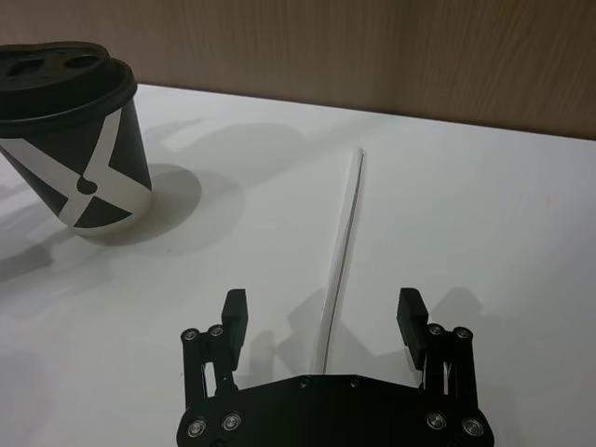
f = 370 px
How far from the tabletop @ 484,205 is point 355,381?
approximately 21.0 cm
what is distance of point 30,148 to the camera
approximately 18.7 cm
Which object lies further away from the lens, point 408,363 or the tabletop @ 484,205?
the tabletop @ 484,205
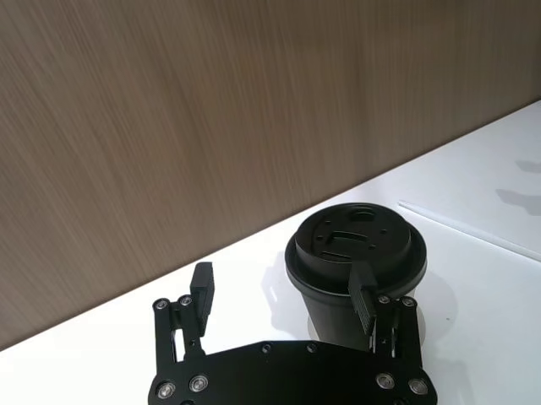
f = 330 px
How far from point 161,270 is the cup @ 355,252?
approximately 27.2 cm
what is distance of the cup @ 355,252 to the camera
approximately 19.2 cm
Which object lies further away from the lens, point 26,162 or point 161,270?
point 161,270
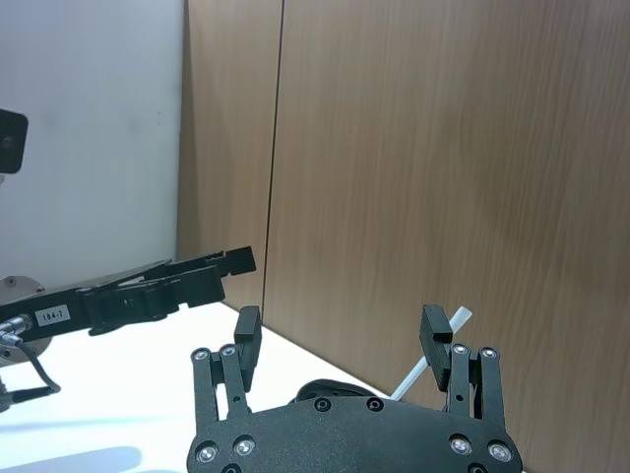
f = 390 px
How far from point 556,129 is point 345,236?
approximately 28.3 cm
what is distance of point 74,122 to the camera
approximately 74.1 cm
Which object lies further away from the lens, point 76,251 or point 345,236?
point 76,251
